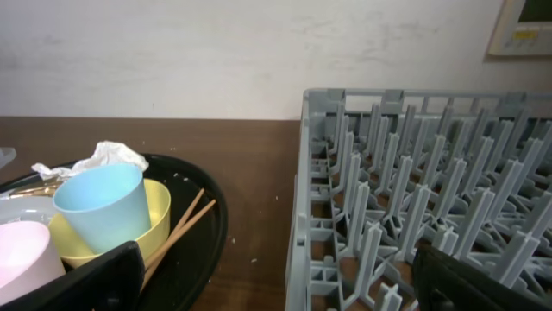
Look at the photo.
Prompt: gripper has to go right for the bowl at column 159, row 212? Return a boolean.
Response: false

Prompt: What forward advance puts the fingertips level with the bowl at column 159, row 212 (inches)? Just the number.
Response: 7.4

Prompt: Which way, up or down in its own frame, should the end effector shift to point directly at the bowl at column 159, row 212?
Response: down

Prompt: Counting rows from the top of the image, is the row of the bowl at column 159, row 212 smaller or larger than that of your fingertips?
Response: smaller

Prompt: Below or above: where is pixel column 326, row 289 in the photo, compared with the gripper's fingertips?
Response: below

